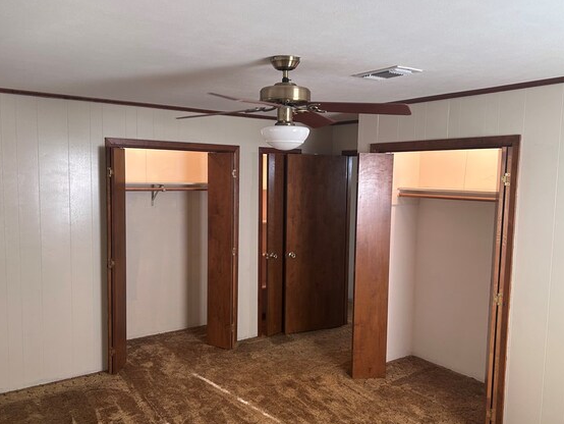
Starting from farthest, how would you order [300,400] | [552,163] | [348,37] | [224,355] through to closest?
[224,355] > [300,400] > [552,163] > [348,37]

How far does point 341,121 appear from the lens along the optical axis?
5701mm

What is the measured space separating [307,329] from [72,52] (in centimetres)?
384

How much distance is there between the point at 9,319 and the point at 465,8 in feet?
12.3

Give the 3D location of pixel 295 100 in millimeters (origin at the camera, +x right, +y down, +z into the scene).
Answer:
(67, -539, 2494)

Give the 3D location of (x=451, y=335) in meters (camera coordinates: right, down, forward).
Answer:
(1.49, 1.09, 4.49)

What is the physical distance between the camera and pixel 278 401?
3819mm

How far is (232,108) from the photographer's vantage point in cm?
446

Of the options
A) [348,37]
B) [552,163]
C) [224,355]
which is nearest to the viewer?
[348,37]

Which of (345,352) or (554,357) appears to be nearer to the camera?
(554,357)

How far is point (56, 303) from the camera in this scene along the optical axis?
410 centimetres

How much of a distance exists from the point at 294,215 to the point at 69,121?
2.33 m

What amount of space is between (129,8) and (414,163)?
3225mm

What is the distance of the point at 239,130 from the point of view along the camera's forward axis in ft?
16.5

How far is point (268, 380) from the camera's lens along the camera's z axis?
4.19m

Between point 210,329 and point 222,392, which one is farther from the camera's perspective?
point 210,329

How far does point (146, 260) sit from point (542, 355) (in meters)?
3.71

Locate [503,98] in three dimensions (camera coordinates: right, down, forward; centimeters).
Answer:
(142, -72, 329)

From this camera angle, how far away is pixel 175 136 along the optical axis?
4.61m

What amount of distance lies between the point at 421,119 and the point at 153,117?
225cm

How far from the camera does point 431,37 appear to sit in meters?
2.19

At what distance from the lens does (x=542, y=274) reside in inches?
123
